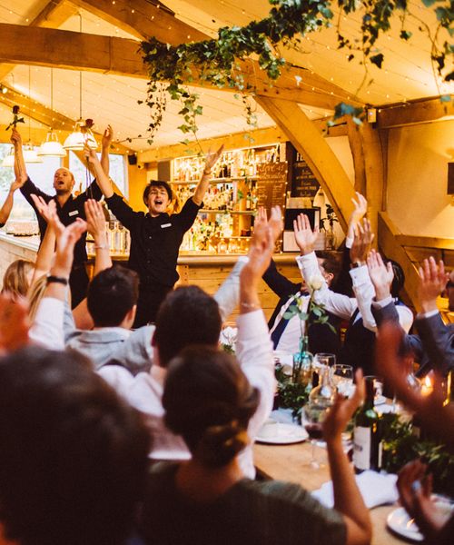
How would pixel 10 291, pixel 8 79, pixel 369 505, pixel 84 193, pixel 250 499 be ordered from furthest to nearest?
pixel 8 79 → pixel 84 193 → pixel 10 291 → pixel 369 505 → pixel 250 499

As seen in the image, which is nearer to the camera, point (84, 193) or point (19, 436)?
point (19, 436)

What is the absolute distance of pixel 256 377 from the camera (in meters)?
1.68

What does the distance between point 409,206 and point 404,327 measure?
381 cm

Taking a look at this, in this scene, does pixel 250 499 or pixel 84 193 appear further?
pixel 84 193

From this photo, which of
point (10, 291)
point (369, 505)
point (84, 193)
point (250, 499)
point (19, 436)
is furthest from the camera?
point (84, 193)

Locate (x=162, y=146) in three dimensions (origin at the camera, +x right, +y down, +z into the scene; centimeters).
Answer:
(-123, -241, 1240)

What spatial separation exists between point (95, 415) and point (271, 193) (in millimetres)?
7806

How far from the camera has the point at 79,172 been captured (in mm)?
14469

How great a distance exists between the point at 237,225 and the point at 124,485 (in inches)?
353

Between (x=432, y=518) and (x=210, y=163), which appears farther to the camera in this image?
(x=210, y=163)

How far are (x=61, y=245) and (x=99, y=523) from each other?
4.64ft

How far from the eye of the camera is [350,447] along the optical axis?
2139 mm

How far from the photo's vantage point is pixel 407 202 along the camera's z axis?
6828mm

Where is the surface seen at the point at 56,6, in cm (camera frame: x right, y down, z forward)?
(-182, -284, 692)

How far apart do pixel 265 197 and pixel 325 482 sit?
6.94 meters

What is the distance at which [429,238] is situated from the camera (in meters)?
6.39

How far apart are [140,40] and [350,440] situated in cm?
551

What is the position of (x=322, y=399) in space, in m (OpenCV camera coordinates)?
(0.31, 0.40, 2.06)

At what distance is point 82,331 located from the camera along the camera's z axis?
2293 millimetres

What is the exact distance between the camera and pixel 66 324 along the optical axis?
2.39 m

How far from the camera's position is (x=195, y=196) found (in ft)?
15.2

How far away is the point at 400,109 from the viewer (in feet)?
21.6
